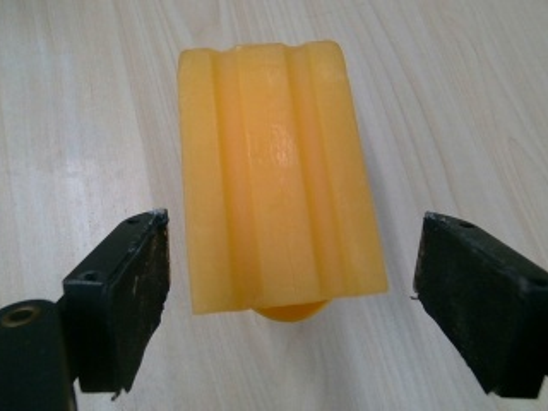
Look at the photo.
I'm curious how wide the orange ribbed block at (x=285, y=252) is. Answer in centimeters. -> around 6.9 centimeters
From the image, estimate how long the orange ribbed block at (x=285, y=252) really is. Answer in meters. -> around 0.116 meters
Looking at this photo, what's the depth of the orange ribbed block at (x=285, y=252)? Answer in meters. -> around 0.134 meters
